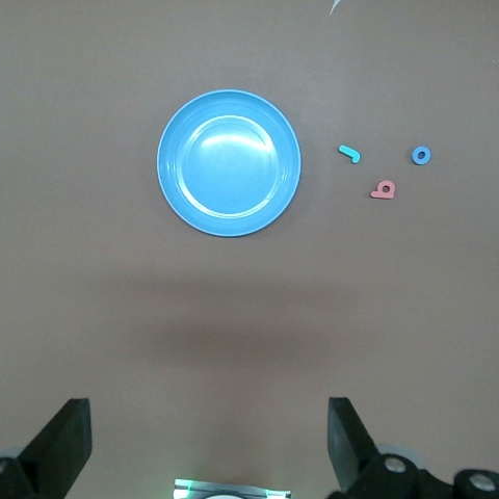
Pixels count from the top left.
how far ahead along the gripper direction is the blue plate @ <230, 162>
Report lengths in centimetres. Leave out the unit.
42.0
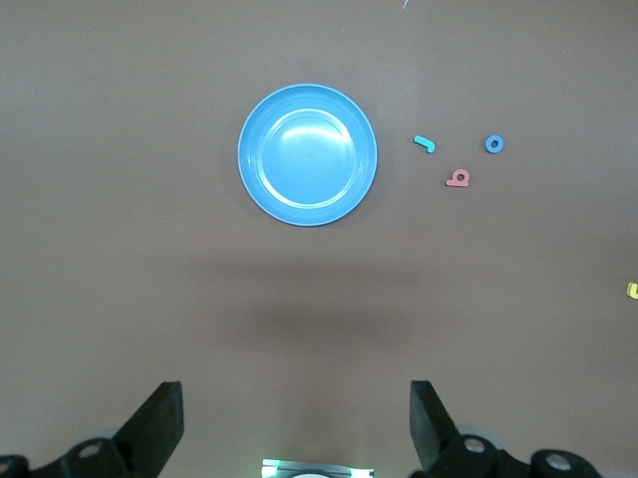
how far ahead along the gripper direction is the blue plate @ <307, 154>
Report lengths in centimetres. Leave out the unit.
41.4
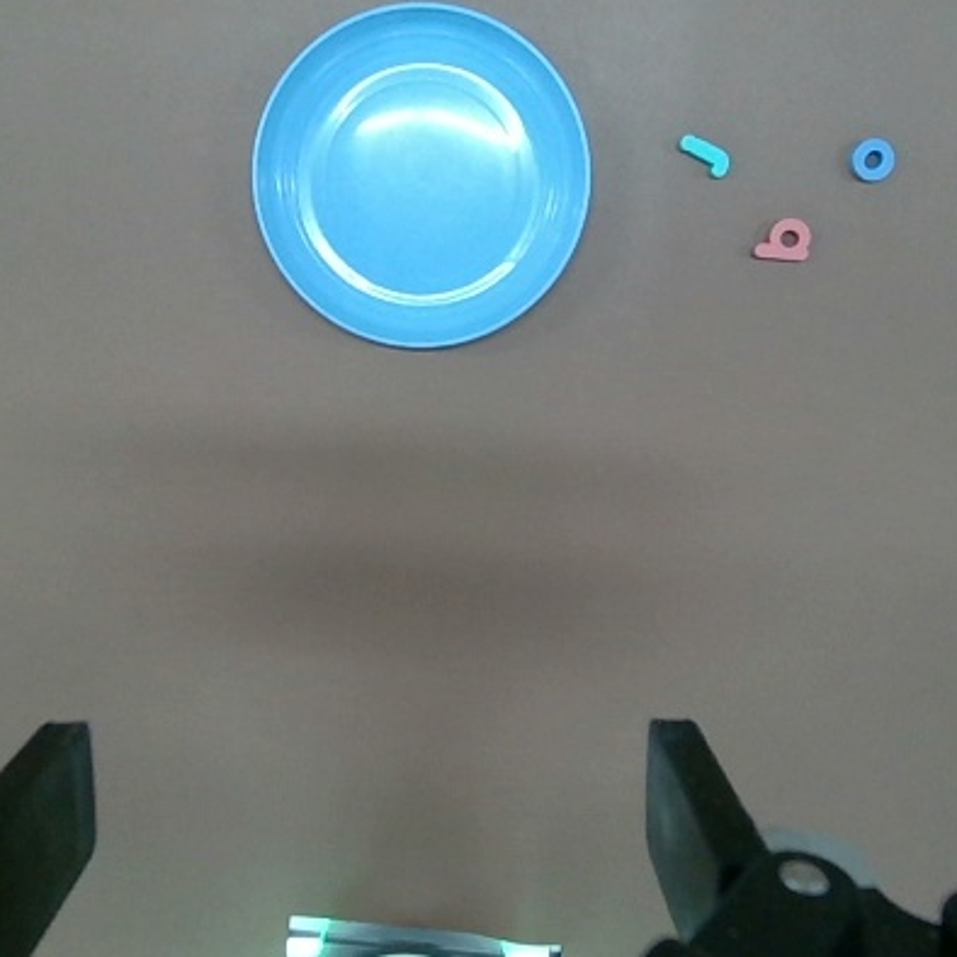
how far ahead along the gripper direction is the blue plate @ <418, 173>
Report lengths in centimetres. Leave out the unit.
41.7
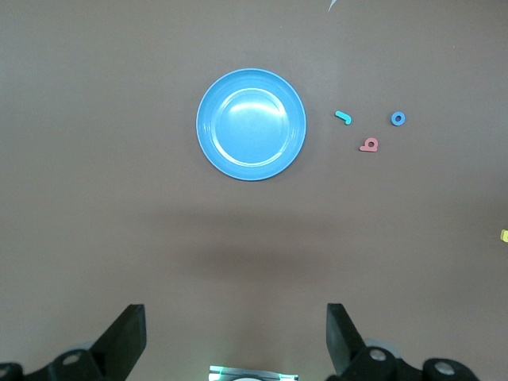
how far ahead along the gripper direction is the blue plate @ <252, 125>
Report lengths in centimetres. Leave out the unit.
42.0
